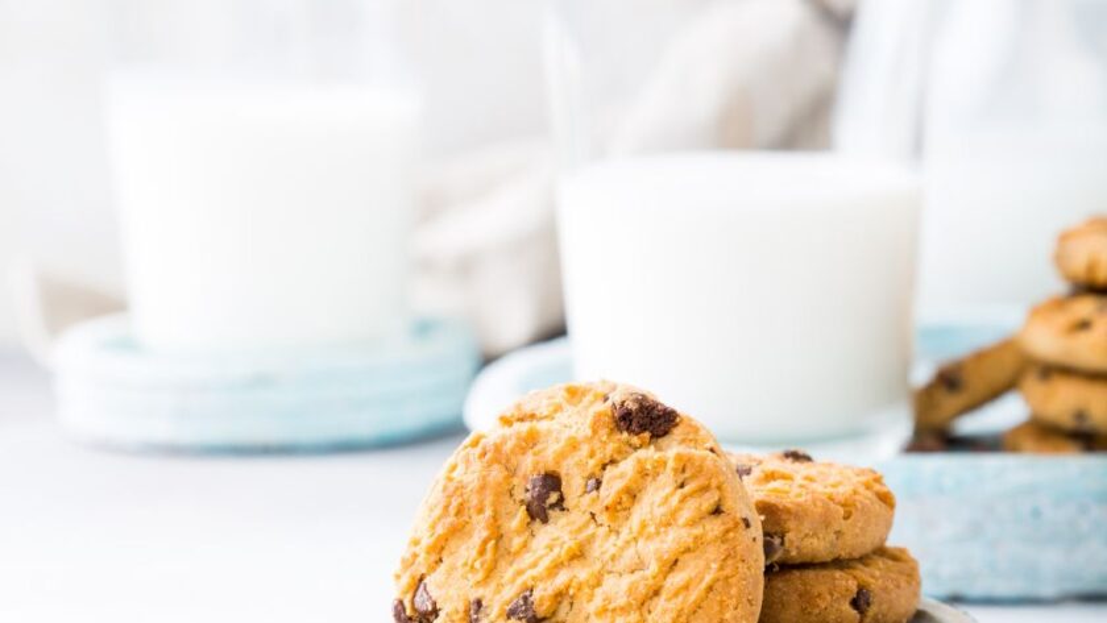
Operator: How wide should I open the fingers to get around the milk at (745, 287), in metres? Roughly is fine. Leave out the unit.
Robot: 0.08
Operator: what length is the chocolate chip at (645, 416)
Give it in metres. Roughly is fine. Leave out the unit.
Robot: 0.01
Operator: What's the camera's distance to the round cookie at (816, 507), in metres? Roughly is fine. Leave out the unit.
Robot: 0.42
Operator: How long does the blue coaster stack at (262, 391) measure from end to end, in metres? Roughly is fine. Leave out the unit.
Robot: 0.11
